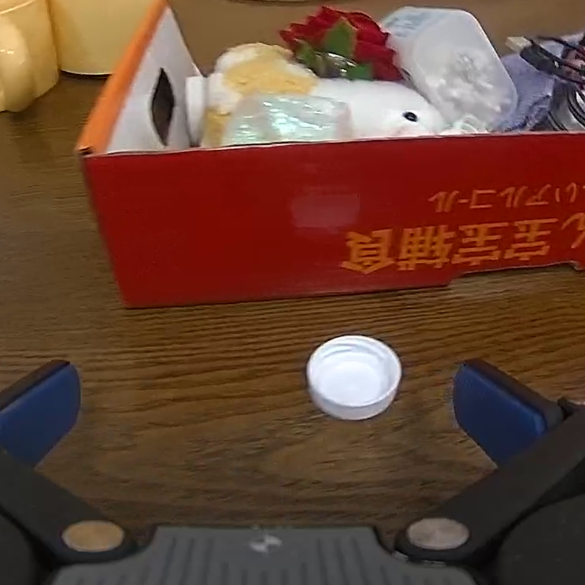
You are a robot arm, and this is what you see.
Which way does the red cardboard box at (429, 212) travel if it's shoved inward, toward the photo's middle, right or left? -> left
In a selfie-style mirrored version of this photo, is the white plush toy at (390, 108) on the right side? -> no
